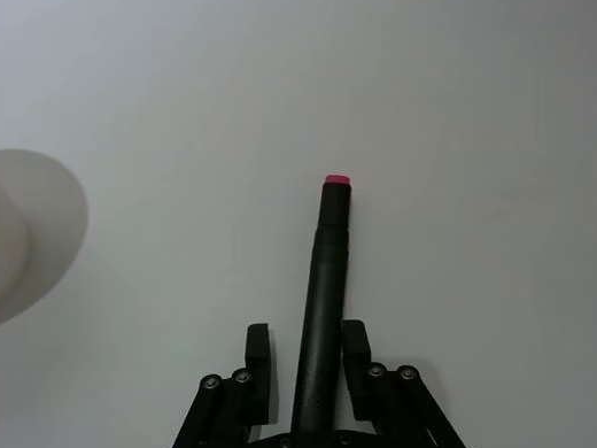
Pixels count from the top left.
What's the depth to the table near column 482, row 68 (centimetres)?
Close to 28 centimetres.
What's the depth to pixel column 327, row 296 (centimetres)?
Close to 19 centimetres.
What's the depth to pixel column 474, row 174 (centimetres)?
Close to 25 centimetres.
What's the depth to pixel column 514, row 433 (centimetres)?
Close to 19 centimetres.
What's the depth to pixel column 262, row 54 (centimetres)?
Close to 27 centimetres.
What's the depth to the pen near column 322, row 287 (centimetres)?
Close to 20 centimetres.
